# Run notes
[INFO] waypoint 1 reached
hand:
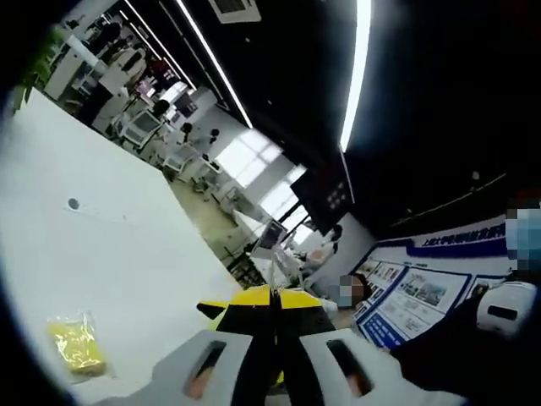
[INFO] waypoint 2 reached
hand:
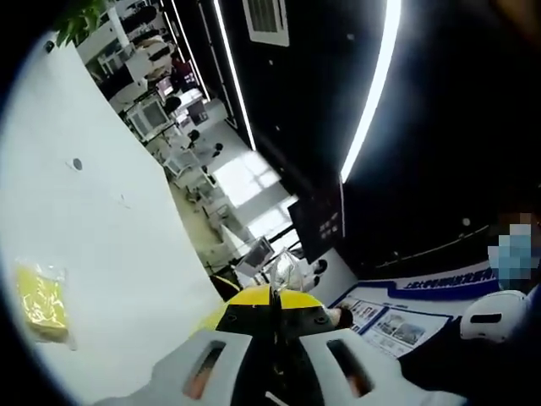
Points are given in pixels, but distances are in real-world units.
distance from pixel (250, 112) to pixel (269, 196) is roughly 2.52 meters
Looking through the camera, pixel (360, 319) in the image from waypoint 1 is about 1.84 meters away.
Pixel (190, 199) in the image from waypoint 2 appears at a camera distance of 4.26 meters.
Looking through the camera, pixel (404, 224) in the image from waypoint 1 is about 2.84 meters away.
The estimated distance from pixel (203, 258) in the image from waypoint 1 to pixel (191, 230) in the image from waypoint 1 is 0.19 meters.
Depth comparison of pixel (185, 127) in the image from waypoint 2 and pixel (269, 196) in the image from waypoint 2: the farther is pixel (269, 196) in the image from waypoint 2.
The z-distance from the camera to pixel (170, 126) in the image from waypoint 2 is 2.95 meters.
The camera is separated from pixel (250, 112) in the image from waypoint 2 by 4.39 meters.
